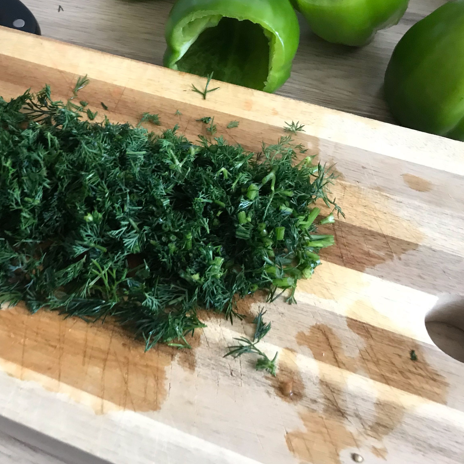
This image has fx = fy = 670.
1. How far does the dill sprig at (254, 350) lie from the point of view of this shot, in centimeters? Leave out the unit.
28.5
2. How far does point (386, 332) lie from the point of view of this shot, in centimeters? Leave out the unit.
28.9
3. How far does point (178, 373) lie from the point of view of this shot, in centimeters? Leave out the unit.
28.0
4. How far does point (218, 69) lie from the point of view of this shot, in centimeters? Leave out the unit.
37.7
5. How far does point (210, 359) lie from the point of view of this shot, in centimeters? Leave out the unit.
28.4
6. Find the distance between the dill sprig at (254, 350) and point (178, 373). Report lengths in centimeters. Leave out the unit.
3.4
